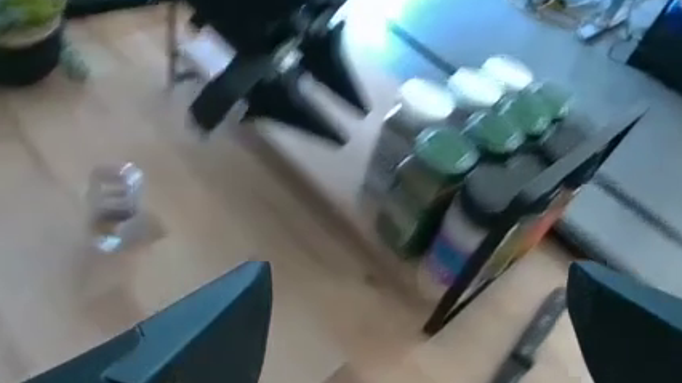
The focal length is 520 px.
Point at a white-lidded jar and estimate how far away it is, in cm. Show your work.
Pixel: (425, 104)
Opposite edges: (367, 169), (439, 85)
Size in the image = √((439 − 367)² + (169 − 85)²) = 111 px
Real size ≈ 9.2 cm
Depth = focal length × real size ÷ size in the image = 520 × 9.2 ÷ 111 = 43.1 cm
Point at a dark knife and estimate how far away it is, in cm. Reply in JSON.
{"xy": [517, 364], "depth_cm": 44.0}
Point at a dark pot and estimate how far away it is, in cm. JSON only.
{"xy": [5, 64], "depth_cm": 48.3}
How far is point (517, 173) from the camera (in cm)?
37.7
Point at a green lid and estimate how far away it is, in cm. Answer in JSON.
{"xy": [493, 132], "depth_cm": 40.4}
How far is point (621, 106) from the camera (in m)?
2.586
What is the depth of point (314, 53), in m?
0.415
